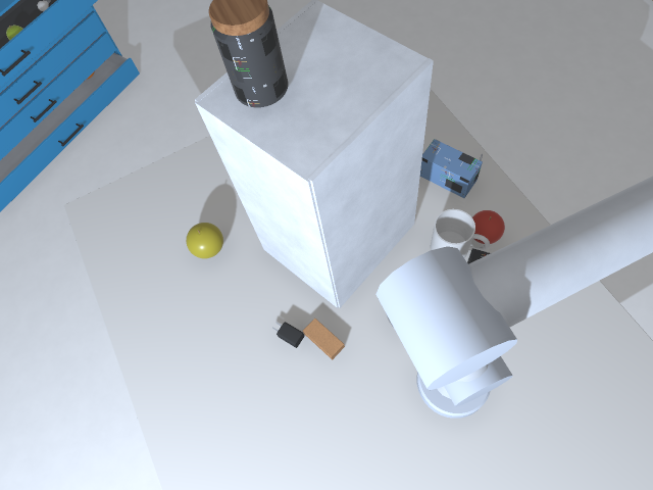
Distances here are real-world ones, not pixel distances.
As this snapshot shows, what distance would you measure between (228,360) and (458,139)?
29.55 inches

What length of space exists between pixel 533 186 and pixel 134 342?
150.7 cm

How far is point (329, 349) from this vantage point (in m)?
1.025

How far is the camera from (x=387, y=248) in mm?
1103

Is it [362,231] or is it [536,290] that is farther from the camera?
[362,231]

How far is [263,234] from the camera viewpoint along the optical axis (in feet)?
3.460

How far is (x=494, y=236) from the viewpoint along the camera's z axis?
1.071 meters

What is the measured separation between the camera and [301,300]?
110.4cm

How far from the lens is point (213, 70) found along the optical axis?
92.51 inches

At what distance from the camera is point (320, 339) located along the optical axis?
3.399ft

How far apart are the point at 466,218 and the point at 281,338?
1.503 ft

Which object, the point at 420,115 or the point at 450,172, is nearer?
the point at 420,115

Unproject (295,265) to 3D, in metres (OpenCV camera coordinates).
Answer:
(-0.065, 0.044, 1.068)

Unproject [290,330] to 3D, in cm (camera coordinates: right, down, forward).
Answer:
(-7.4, 17.4, 104.8)

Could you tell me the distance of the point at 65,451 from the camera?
1.653m

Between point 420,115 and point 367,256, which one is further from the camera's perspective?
point 367,256

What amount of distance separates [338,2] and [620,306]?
201.3cm
